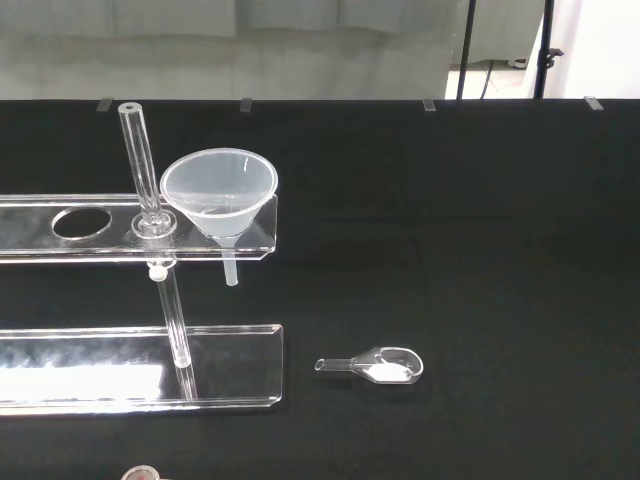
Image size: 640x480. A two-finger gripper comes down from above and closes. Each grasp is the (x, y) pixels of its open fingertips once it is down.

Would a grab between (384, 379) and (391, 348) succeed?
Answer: Yes

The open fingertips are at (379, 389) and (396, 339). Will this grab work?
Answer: Yes

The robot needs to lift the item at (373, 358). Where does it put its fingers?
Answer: [[364, 350], [421, 385]]

